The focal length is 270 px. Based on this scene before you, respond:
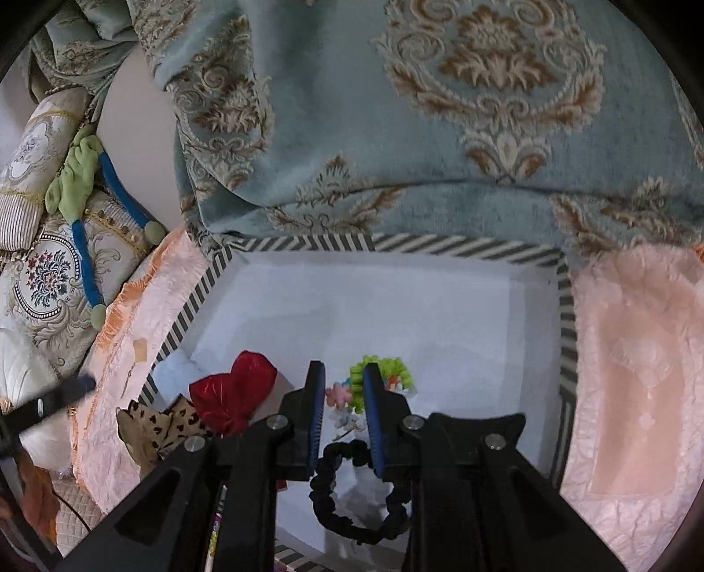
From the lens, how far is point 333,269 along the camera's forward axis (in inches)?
9.48

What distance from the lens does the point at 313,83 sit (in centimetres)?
20.3

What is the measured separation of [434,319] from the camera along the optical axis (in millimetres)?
180

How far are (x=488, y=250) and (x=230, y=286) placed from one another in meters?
0.259

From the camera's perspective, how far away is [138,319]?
1.207 ft

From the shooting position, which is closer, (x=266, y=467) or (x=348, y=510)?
(x=266, y=467)

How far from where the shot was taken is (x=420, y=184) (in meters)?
0.219

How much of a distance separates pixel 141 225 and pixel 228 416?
0.734 m

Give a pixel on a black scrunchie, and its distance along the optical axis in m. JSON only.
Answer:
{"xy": [347, 525], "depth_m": 0.112}

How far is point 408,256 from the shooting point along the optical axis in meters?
0.204

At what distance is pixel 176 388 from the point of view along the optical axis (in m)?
0.191

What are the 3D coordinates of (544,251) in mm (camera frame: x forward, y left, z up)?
(140, -136, 33)

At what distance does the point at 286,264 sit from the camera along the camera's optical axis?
0.881 feet

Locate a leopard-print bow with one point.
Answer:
(158,427)

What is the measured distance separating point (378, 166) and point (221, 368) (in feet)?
0.784

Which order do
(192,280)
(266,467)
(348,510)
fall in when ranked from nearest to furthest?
(266,467)
(348,510)
(192,280)

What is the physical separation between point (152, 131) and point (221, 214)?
30.8 centimetres

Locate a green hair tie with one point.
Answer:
[392, 373]

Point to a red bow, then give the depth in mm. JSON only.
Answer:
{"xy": [237, 395], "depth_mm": 176}

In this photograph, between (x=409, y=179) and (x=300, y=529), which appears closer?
(x=300, y=529)

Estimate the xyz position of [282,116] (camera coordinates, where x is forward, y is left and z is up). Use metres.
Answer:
(0.231, 0.061, 0.194)

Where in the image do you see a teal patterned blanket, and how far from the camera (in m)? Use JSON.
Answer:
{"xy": [396, 131], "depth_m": 0.201}
